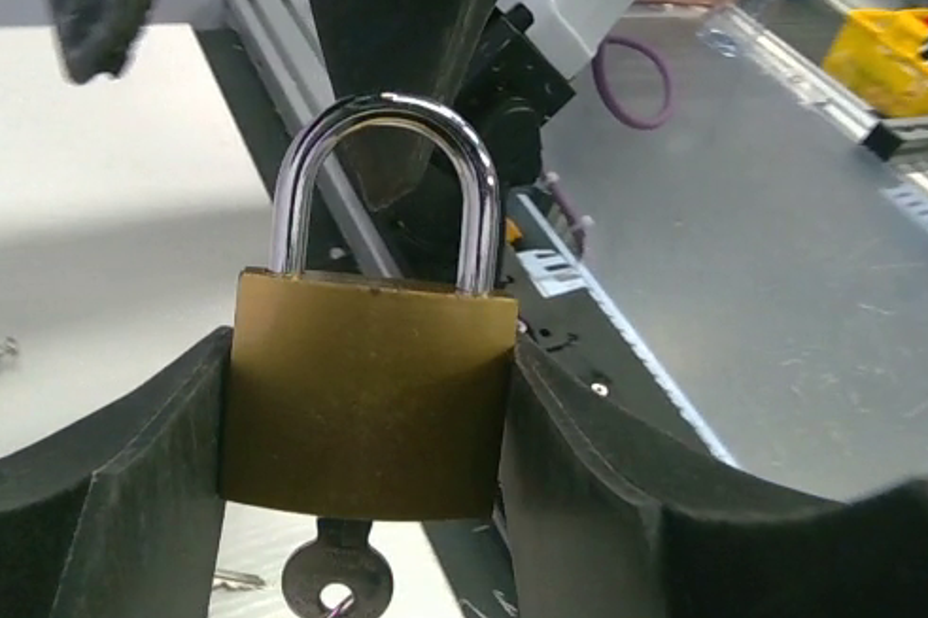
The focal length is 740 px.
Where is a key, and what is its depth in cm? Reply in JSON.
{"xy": [343, 558], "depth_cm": 12.4}
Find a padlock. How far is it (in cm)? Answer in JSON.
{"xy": [367, 384], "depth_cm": 12.0}
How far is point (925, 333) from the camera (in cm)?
48.3
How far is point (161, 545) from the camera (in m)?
0.091
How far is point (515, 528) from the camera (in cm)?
12.1
